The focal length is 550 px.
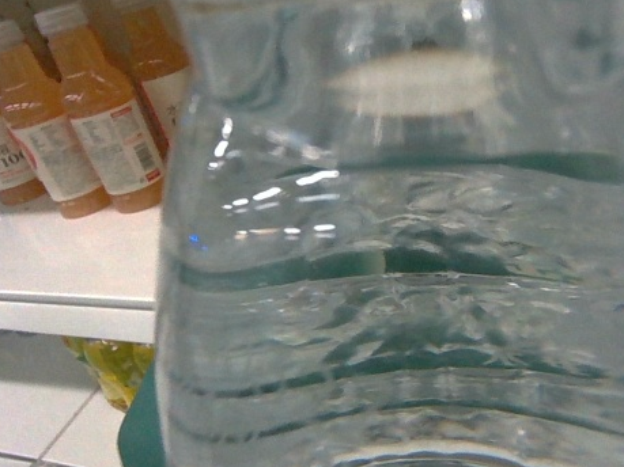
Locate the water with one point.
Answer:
(442, 284)

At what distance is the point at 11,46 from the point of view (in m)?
0.540

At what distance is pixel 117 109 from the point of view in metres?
0.531

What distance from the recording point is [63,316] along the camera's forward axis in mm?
476

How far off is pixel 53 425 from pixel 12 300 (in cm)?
38.1

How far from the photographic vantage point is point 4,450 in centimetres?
80.5

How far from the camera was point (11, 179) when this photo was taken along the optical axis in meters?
0.681

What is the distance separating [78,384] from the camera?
0.872 metres

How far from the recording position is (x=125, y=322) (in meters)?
0.440

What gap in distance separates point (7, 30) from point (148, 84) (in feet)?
0.434

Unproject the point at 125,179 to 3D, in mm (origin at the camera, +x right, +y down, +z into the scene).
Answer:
(-182, -53, 556)

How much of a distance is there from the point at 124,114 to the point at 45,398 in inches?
21.24

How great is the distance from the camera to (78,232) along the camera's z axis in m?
0.575

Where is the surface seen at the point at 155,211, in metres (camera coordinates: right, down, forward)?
(-0.155, -0.023, 0.564)
